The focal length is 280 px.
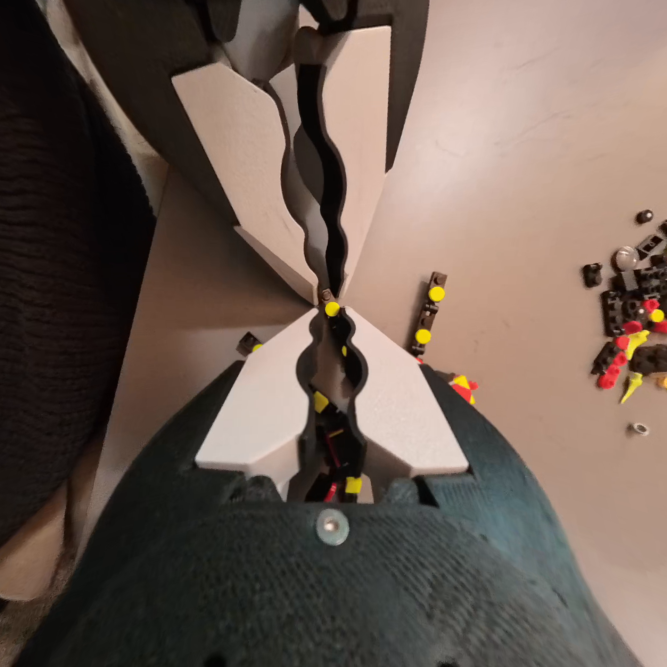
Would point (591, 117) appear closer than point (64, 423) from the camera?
No

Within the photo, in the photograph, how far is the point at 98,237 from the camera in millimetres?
135

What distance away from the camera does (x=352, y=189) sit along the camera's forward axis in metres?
0.108

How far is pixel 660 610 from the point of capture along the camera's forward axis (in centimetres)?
18.7

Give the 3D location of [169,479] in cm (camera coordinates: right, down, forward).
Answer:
(-3.6, 3.2, 6.1)

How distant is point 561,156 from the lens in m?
0.170

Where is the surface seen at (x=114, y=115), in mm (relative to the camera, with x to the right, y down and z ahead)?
(-129, -128, 165)

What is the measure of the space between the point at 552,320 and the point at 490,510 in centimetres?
16.3

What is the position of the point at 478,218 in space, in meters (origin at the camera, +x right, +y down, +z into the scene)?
(0.086, -0.068, 0.166)

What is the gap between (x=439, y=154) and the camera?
16.2cm

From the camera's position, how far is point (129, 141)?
0.558 ft

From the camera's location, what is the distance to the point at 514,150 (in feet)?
0.547

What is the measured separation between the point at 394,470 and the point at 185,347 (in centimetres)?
13.0

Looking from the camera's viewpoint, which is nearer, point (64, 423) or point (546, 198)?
point (64, 423)

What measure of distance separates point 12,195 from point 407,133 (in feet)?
0.610

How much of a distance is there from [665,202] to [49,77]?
33.7 cm

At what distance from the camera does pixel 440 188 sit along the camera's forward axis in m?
0.163

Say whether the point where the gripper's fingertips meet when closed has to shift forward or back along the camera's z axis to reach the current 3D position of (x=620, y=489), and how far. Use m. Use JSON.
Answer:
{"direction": "forward", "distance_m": 0.029}

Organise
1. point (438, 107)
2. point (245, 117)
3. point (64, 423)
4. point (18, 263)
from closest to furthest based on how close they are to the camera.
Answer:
point (245, 117) < point (18, 263) < point (64, 423) < point (438, 107)

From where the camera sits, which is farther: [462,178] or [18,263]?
[462,178]

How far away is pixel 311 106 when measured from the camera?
89mm

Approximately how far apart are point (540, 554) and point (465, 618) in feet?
0.067

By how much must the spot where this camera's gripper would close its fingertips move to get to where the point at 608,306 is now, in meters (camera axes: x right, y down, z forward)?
(0.170, -0.002, 0.020)

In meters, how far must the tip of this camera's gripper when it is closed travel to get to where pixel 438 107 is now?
0.131

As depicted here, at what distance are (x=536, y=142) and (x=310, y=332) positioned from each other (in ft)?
0.602

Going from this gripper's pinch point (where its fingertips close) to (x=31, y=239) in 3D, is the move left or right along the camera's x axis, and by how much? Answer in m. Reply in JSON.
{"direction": "left", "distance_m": 0.124}

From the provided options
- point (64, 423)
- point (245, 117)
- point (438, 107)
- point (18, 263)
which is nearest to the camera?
point (245, 117)
